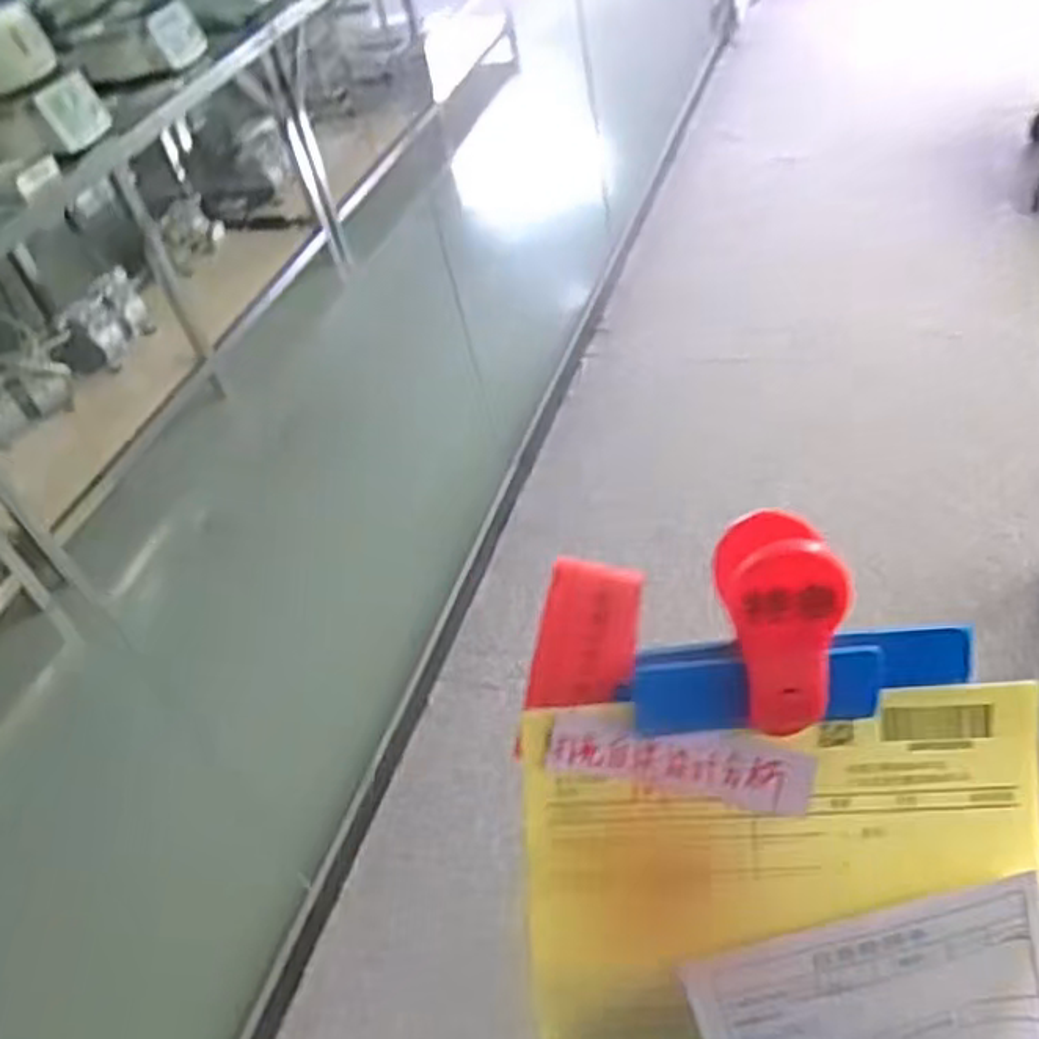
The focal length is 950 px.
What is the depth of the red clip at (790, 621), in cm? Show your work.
Opposite edges: (763, 509), (818, 722)
True size ≈ 5.9 cm
Size in the image = √((818 − 763)² + (722 − 509)²) = 220 px
Distance = focal length × true size / size in the image = 950 × 5.9 / 220 = 25.5 cm
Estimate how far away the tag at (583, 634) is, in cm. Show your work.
Opposite edges: (600, 562), (573, 707)
True size ≈ 4.1 cm
Size in the image = √((600 − 573)² + (707 − 562)²) = 147 px
Distance = focal length × true size / size in the image = 950 × 4.1 / 147 = 26.5 cm
